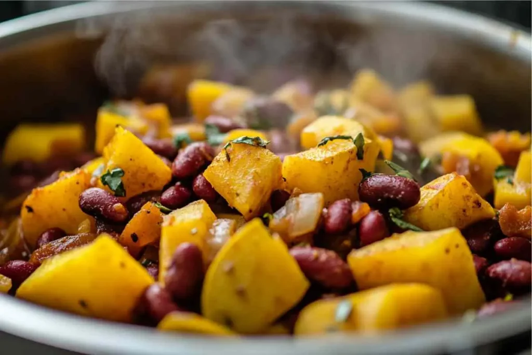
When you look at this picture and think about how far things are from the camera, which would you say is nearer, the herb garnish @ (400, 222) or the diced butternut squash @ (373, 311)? the diced butternut squash
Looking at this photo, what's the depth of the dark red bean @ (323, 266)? ~208 millimetres
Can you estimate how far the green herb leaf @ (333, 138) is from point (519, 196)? ~61 millimetres
